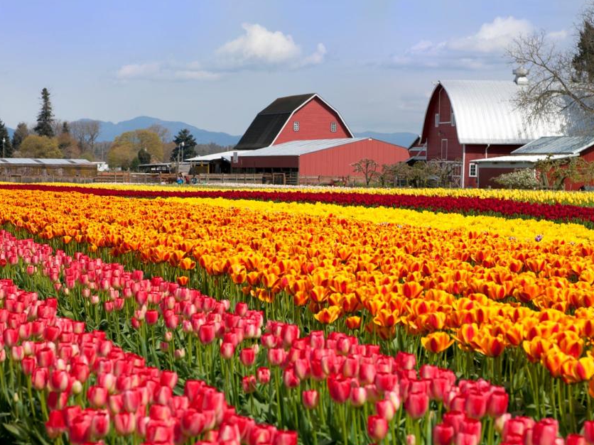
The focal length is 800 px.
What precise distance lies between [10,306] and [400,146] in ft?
186

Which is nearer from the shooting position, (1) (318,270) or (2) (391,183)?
(1) (318,270)

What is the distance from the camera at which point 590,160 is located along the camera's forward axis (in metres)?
44.5

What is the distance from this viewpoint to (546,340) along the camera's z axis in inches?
137

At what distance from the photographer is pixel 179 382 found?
176 inches

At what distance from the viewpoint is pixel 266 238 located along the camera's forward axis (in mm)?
8554

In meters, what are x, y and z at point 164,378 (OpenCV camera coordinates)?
(-0.52, 0.61, 3.15)

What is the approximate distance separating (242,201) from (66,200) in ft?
16.3

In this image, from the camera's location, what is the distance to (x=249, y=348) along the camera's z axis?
3795 millimetres

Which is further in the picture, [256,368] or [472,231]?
[472,231]

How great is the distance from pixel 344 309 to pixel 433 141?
54181mm

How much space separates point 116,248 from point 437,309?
15.5ft

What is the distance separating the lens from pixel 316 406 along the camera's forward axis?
3.32 m

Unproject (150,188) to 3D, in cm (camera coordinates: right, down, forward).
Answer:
(-657, -153, 3609)

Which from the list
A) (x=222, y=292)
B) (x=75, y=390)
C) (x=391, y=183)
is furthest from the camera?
(x=391, y=183)

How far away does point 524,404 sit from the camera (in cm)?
403

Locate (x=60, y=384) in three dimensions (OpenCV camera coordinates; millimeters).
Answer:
(-943, 647, 3210)

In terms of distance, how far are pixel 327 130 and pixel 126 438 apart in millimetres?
75267

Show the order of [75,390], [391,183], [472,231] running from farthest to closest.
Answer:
[391,183] > [472,231] > [75,390]

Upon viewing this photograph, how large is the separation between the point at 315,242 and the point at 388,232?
1.52 metres

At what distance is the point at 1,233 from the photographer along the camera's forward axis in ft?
32.6

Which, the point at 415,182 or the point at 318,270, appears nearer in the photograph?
the point at 318,270

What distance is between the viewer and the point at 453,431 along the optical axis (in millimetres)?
2545
